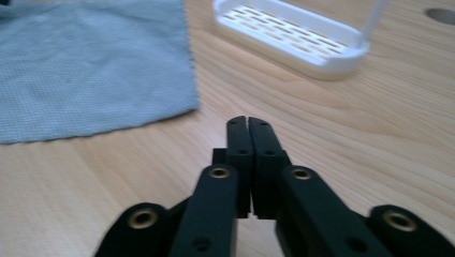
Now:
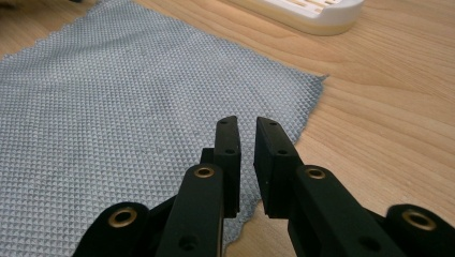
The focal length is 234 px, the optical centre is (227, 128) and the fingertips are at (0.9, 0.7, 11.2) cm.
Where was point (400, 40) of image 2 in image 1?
[401, 88]
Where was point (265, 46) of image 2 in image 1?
[273, 90]
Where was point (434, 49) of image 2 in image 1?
[433, 99]
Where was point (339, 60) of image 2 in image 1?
[345, 107]
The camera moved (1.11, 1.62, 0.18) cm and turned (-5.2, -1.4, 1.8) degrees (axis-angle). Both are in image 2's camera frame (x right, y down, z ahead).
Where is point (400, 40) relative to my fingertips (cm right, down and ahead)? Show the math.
In image 1: (401, 88)
Lens distortion: small
Without the rotation = (401, 88) rotated by (5.2, 1.4, -1.8) degrees = (412, 59)
Disparity in y = 59 - 40 = 19 px
Pixels from centre = 59 - 128 = -69 px
Depth = (focal length * move down - pixels from centre * move ahead) / disparity = (234 * 1.62 - (-69) * 0.18) / 19 = (379.08 - (-12.42)) / 19 = 391.5 / 19 = 20.6 cm
Right of the camera: about 15.5 cm
Down from the camera: about -7.9 cm
From the fingertips = (right, down, depth) - fingertips = (15.5, -7.9, 20.6) - (0.9, 0.7, 11.2) = (14.6, -8.6, 9.4) cm
Between the fingers? no
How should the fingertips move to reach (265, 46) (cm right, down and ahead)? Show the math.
In image 1: (273, 90)
Lens distortion: small
Without the rotation = (273, 90) rotated by (5.2, 1.4, -1.8) degrees = (278, 66)
Disparity in y = 66 - 46 = 20 px
Pixels from centre = 66 - 128 = -62 px
Depth = (focal length * move down - pixels from centre * move ahead) / disparity = (234 * 1.62 - (-62) * 0.18) / 20 = (379.08 - (-11.16)) / 20 = 390.24 / 20 = 19.5 cm
Right of the camera = (x - centre x) * depth / focal length = (265 - 227) * 19.5 / 234 = 3.2 cm
Down from the camera = (y - centre y) * depth / focal length = (46 - 128) * 19.5 / 234 = -6.8 cm
From the fingertips = (right, down, depth) - fingertips = (3.2, -6.8, 19.5) - (0.9, 0.7, 11.2) = (2.3, -7.5, 8.3) cm
Between the fingers? no
